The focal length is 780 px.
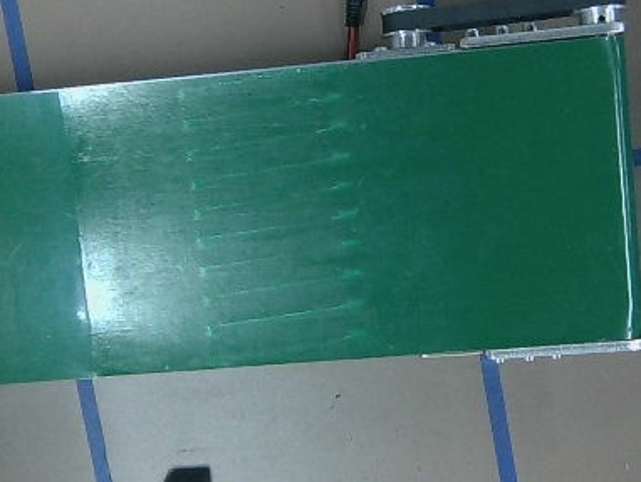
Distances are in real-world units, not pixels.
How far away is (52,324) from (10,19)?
0.619 feet

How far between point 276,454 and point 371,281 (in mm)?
154

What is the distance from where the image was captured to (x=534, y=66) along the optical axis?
0.368 m

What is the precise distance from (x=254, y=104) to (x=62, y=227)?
11.9 centimetres

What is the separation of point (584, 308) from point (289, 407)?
0.195 meters

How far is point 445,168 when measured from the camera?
0.382 m

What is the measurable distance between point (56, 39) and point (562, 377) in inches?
14.30

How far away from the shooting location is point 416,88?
37.8 cm

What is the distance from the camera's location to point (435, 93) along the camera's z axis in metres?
0.377

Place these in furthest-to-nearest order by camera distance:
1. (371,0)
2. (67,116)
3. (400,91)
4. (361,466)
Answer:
(361,466) → (371,0) → (67,116) → (400,91)

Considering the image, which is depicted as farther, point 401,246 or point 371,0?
point 371,0

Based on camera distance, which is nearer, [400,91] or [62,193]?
[400,91]

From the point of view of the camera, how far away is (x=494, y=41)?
365mm

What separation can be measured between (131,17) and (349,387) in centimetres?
25.6

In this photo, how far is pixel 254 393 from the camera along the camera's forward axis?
1.597 ft

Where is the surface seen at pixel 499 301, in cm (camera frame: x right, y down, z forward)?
(9.0, 3.1, 38.7)

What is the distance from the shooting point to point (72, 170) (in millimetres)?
412

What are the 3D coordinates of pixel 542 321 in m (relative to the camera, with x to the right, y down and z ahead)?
(0.111, 0.041, 0.384)

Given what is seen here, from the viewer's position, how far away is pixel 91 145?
16.07 inches

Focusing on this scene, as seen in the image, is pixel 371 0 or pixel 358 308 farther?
pixel 371 0

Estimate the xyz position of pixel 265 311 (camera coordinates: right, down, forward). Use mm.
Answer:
(-28, 36, 406)

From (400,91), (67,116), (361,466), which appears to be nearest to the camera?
(400,91)

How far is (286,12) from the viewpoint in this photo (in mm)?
450
